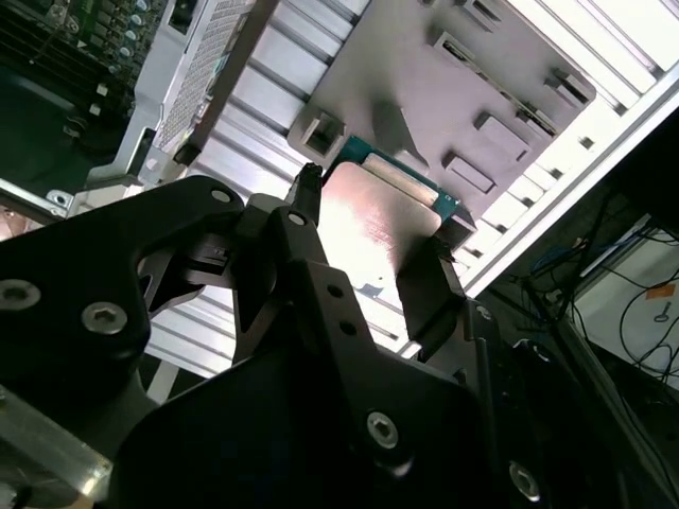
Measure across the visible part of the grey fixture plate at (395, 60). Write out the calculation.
Physical span ≈ 21.4 cm
Edges: (347, 42), (532, 161)
Span in pixels = √((532 − 347)² + (161 − 42)²) = 220 px
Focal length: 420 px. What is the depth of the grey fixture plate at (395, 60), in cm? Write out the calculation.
Depth = focal length × physical span / span in pixels = 420 × 21.4 / 220 = 40.9 cm
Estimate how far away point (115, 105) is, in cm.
37.4
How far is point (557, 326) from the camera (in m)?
1.179
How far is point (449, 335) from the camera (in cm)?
12.2
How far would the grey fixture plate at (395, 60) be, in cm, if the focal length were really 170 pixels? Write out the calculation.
Depth = focal length × physical span / span in pixels = 170 × 21.4 / 220 = 16.5 cm
